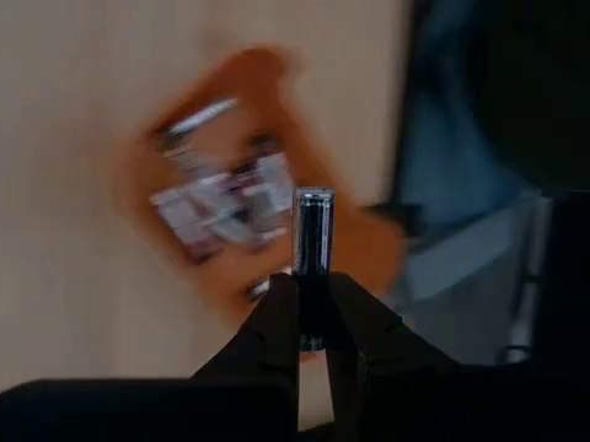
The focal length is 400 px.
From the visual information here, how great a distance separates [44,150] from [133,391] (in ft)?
0.619

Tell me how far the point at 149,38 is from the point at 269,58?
7.1 cm

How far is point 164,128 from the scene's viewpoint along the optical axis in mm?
211

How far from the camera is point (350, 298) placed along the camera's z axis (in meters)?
0.088

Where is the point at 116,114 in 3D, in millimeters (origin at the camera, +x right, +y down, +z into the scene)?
(-92, -55, 196)

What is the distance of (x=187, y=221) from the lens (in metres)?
0.225

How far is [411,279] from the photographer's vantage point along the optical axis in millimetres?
341

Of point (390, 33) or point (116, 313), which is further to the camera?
point (390, 33)

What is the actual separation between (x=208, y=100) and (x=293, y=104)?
0.185 feet

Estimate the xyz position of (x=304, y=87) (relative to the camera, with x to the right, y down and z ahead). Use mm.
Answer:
(5, -84, 253)

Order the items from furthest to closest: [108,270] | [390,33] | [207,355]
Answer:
[390,33], [207,355], [108,270]

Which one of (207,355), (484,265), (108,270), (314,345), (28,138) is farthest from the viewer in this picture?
(484,265)

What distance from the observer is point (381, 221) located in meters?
0.272

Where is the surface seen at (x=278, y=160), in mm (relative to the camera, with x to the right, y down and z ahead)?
(-11, -38, 247)

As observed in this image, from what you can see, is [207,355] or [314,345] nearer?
[314,345]

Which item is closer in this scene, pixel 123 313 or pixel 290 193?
pixel 123 313

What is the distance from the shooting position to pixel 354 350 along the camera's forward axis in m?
0.066

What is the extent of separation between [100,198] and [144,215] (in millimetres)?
25

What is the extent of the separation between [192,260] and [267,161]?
0.075m

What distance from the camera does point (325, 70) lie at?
26.0 centimetres

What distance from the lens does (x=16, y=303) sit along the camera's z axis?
18.6 centimetres

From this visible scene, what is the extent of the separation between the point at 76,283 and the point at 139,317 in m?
0.041

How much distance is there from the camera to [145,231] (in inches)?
8.47
